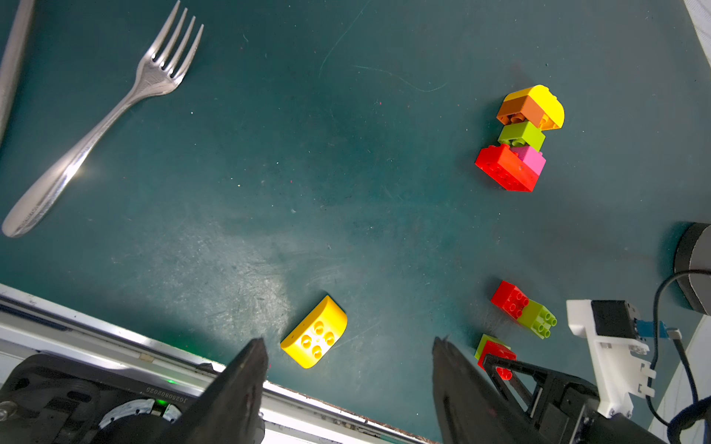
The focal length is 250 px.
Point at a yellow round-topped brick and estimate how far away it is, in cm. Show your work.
Location: (319, 330)
Edge pixels: (303, 320), (331, 347)
Size in pixels = sqrt((331 - 303)^2 + (347 - 320)^2) = 39 px
Real size: about 3.5 cm
Distance = focal length * real size / size in pixels = 250 * 3.5 / 39 = 22.4 cm
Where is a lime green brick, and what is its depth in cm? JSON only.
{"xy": [519, 134], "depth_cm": 26.3}
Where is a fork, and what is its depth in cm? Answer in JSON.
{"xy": [159, 79], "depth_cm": 18.7}
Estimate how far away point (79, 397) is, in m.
0.19
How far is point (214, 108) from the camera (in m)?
0.20
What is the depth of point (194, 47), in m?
0.19
